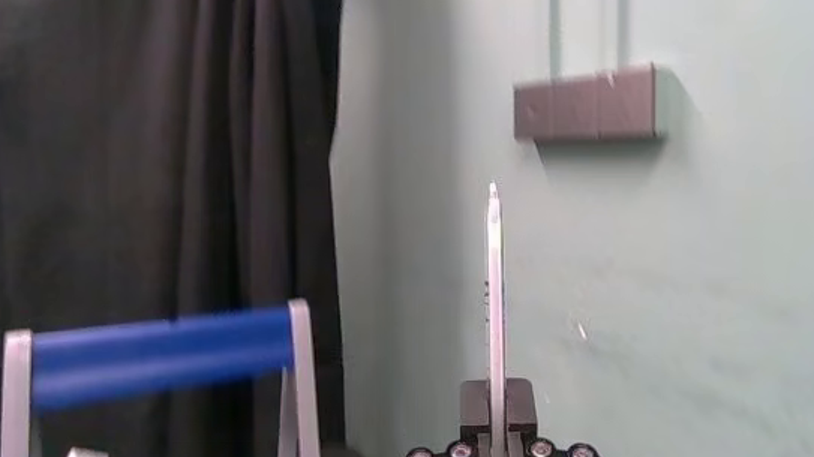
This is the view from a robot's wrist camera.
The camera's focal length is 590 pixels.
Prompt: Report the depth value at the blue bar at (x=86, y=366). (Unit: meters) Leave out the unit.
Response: 0.603

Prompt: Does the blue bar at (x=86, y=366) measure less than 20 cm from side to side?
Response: Yes.

